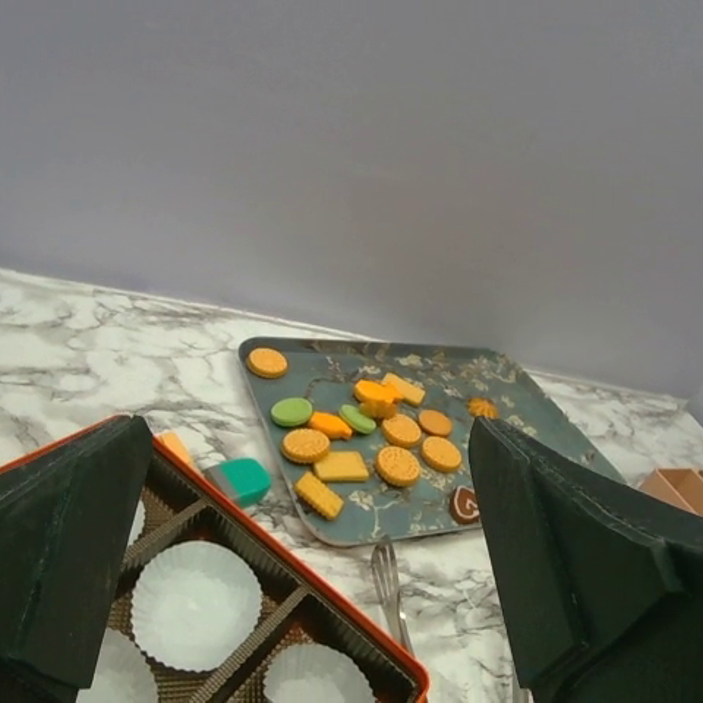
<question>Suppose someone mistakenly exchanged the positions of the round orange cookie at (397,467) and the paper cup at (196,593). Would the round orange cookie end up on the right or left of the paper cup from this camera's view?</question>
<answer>left</answer>
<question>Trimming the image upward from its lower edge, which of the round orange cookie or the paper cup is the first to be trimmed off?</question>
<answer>the paper cup</answer>
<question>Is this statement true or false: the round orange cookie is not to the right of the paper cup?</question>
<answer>false</answer>
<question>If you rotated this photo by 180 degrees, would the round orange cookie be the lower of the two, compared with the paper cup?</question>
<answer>yes</answer>
